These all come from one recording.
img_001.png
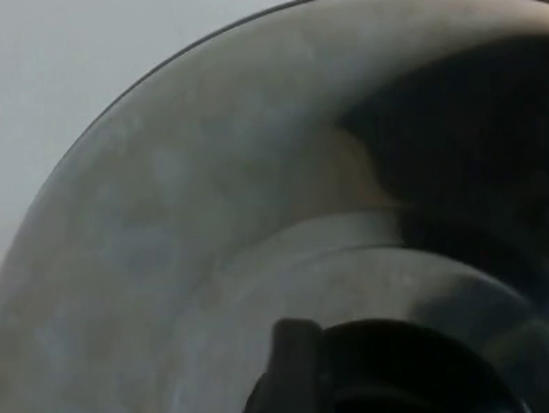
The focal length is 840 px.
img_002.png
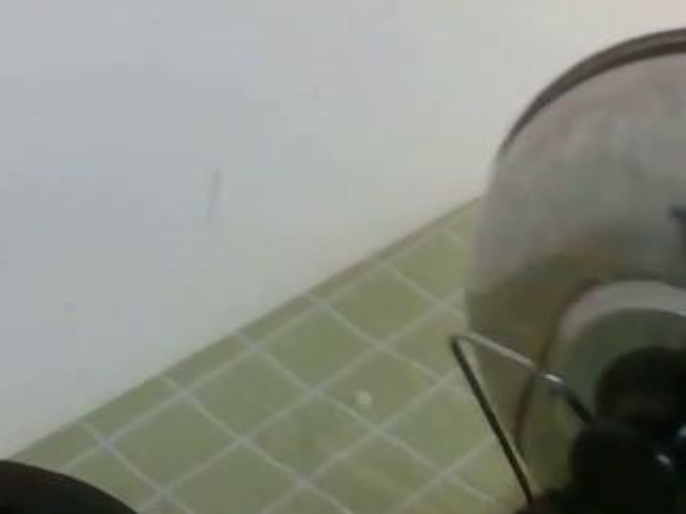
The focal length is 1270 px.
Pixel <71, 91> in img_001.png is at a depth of 471 mm.
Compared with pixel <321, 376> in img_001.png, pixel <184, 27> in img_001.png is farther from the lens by 385 mm.
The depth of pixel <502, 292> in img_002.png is 458 mm.
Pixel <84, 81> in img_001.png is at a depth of 473 mm.
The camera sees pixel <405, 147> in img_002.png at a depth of 723 mm.
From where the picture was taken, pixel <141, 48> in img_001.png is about 476 mm away.
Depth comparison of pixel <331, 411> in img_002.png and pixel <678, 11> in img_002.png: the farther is pixel <678, 11> in img_002.png.
